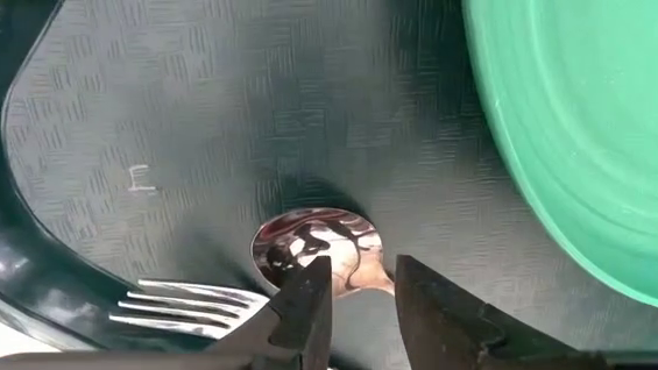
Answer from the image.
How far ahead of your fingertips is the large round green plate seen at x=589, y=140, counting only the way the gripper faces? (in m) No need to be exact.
0.04m
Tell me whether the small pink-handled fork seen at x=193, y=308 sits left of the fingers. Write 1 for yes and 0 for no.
1
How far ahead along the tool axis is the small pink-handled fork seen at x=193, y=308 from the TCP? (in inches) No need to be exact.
1in
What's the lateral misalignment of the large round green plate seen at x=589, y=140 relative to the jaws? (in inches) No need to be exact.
right 3in
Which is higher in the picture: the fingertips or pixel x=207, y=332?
the fingertips
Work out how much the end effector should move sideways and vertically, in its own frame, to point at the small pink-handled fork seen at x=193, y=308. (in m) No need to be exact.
left 0.06m, down 0.03m
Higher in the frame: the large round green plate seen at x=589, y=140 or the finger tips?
the large round green plate seen at x=589, y=140
